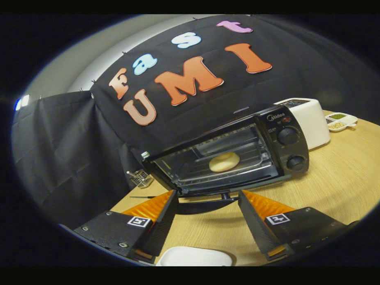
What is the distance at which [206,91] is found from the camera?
684mm

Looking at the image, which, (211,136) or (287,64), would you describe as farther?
(287,64)

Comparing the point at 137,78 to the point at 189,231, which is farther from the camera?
the point at 137,78

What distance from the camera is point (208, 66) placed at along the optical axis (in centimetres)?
60.9

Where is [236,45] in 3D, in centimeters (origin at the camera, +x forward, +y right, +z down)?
(49.9, 22.8, -61.6)

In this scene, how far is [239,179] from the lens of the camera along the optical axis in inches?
10.81

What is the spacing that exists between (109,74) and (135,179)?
3.394 ft

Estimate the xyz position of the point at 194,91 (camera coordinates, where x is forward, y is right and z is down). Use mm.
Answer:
(702, 19, -327)

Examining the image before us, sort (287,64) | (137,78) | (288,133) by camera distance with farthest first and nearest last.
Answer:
(137,78) → (287,64) → (288,133)

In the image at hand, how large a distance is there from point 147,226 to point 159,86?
851 mm

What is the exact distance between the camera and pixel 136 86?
2.654ft

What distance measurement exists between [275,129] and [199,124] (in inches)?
24.42

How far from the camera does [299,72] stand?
0.436 meters

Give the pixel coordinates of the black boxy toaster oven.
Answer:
[228,156]

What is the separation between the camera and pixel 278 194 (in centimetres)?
21.3

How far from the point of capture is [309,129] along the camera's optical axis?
9.02 inches

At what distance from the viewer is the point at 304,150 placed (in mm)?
166
